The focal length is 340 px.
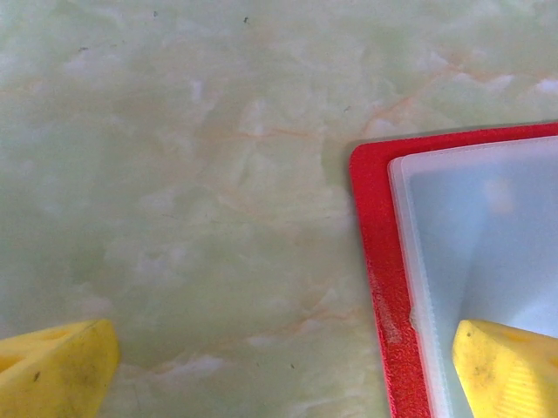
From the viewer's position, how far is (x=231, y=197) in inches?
4.06

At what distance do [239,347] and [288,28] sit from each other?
0.332 feet

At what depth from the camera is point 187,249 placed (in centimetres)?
10.0

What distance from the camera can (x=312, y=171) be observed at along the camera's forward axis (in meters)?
0.107

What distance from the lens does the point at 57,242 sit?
9.6 cm

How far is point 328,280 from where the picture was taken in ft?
0.338

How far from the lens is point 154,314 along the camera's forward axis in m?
0.097

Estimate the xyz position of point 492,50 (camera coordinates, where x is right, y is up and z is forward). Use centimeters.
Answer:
(7.5, 5.5, 11.9)

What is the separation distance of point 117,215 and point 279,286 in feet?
0.170

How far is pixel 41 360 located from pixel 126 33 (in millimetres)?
93

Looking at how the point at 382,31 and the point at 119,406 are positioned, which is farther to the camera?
the point at 382,31

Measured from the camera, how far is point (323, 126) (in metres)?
0.109

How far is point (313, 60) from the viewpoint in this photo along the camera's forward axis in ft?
0.365

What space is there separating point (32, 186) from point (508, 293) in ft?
0.477

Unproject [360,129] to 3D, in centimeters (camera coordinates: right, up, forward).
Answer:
(2.6, 2.6, 11.0)

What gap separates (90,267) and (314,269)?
65 millimetres

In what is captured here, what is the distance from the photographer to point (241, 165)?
0.343ft

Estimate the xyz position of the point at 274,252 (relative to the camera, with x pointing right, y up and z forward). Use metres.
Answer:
(-0.001, -0.013, 0.102)

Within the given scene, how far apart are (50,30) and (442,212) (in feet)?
0.436
